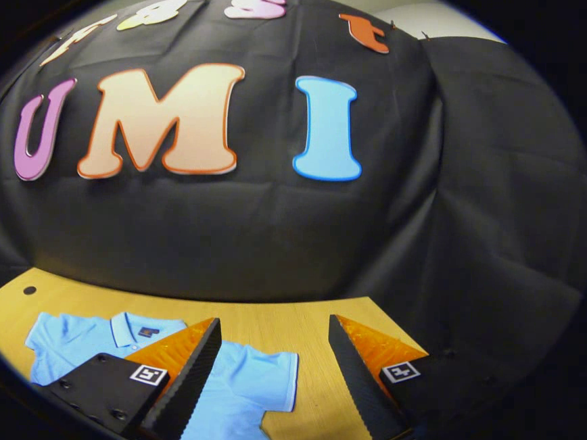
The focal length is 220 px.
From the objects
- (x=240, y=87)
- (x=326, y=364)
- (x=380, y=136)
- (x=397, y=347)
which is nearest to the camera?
(x=397, y=347)

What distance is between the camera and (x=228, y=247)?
43.6cm

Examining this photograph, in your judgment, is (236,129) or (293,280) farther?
(293,280)

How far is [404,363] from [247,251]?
0.413 metres

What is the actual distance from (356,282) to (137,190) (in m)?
0.624

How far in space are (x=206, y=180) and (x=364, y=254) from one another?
45.7cm

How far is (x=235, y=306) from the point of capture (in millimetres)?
456

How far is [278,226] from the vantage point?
0.459 meters

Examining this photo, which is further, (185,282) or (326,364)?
(185,282)

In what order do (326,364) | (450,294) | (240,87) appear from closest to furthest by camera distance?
1. (326,364)
2. (240,87)
3. (450,294)

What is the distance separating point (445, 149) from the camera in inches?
23.65

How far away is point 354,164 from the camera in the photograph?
486mm

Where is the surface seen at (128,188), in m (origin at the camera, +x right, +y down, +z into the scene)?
(-0.327, -0.075, 0.334)

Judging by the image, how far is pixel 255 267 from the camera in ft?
1.542

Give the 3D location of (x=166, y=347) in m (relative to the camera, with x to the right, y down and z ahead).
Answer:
(-0.067, 0.079, 0.083)

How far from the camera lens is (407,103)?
53.7 centimetres

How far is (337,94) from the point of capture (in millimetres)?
454

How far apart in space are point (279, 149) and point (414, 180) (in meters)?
0.429

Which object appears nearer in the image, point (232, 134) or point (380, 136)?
point (232, 134)

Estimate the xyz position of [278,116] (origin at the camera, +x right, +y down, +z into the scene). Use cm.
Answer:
(-2.7, -25.3, 41.6)

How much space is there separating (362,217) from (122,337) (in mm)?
621

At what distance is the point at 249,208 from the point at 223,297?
0.831 feet

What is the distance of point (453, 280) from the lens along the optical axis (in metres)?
0.577
